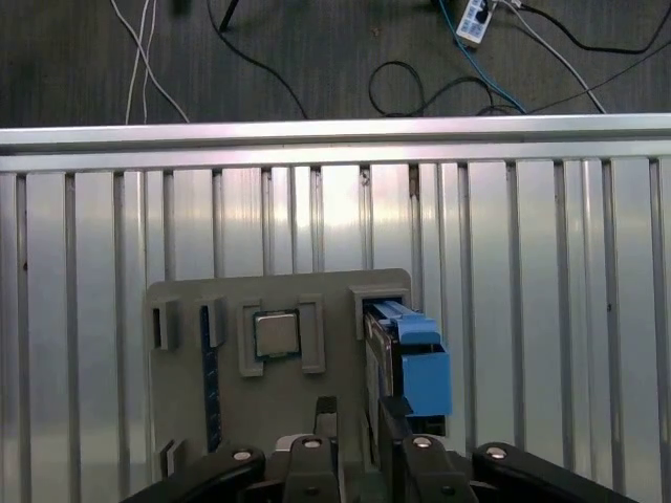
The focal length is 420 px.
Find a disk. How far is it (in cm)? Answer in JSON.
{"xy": [414, 362], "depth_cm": 17.6}
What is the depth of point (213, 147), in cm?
33.9
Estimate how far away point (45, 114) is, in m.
1.186
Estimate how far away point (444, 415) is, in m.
0.179
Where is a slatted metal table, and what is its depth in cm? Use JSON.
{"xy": [524, 315], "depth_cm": 33.8}
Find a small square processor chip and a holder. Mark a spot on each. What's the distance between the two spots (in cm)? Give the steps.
Small square processor chip: at (278, 335), depth ≈ 31.7 cm
Holder: at (274, 402), depth ≈ 32.4 cm
Difference across the image ≈ 5.4 cm
Depth difference = 32.4 - 31.7 = 0.7 cm
Distance = √(difference across the image² + depth difference²) = √(5.4² + 0.7²) = 5.4 cm
